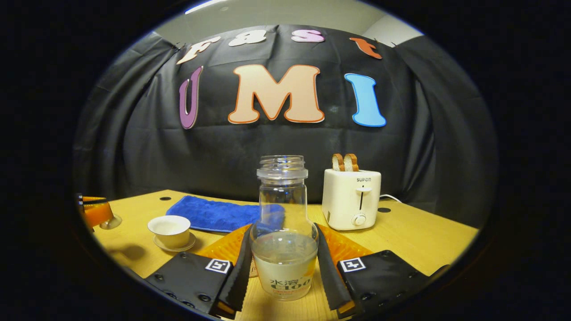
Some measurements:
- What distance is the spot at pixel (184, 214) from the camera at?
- 31.7cm.
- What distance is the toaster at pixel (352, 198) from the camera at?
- 31.4cm.
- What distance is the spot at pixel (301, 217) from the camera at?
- 11.0cm.
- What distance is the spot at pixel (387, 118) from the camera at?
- 50.8cm.
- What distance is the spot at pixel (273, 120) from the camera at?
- 55.7cm.
